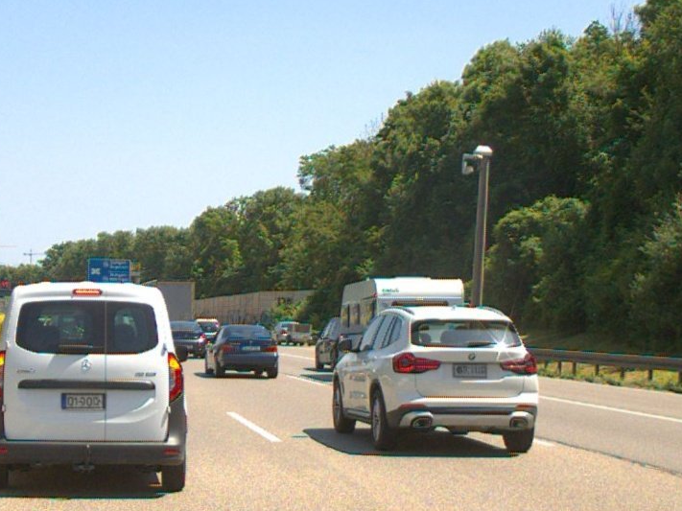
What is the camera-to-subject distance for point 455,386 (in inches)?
701

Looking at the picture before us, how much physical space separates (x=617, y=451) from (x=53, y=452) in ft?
28.6

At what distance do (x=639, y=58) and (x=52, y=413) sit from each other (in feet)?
212

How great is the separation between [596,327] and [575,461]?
54962mm

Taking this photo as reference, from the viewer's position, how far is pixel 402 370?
18.0 metres

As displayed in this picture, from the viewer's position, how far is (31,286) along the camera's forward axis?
42.3 ft

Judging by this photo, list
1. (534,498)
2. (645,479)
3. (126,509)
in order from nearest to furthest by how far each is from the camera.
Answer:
(126,509) → (534,498) → (645,479)

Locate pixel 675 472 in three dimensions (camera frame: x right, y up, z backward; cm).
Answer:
(342, -214, -1647)

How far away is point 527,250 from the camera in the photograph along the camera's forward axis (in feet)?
268

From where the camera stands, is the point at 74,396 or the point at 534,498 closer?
the point at 74,396

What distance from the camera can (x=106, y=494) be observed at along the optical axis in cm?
1332

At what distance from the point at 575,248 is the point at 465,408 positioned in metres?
57.4

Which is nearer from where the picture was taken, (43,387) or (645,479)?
(43,387)

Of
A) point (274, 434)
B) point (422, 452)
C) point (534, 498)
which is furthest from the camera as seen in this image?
point (274, 434)

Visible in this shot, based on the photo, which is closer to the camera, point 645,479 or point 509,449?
point 645,479

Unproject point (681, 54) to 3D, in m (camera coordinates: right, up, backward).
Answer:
(13.10, 7.44, -62.95)

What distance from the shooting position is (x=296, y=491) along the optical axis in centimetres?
1388

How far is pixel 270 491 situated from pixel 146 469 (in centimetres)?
118

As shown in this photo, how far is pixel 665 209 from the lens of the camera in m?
62.0

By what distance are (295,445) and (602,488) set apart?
16.7 ft

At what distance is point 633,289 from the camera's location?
199ft

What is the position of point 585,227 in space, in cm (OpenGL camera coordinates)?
(1154, 123, -7630)

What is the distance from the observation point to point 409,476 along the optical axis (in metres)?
15.4
